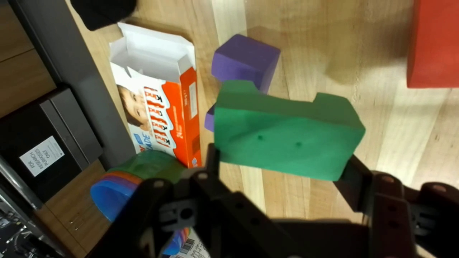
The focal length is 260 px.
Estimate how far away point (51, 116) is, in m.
2.156
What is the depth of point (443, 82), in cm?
13.6
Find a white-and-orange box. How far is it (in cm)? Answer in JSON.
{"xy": [152, 55], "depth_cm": 25.0}
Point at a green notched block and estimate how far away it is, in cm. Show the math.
Location: (282, 135)
Edges: (214, 116), (358, 143)
Apparent size = √((358 − 214)² + (143 − 116)²) = 147 px
True size ≈ 7.4 cm
Depth = focal length × true size / apparent size = 260 × 7.4 / 147 = 13.1 cm
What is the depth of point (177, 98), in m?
0.239
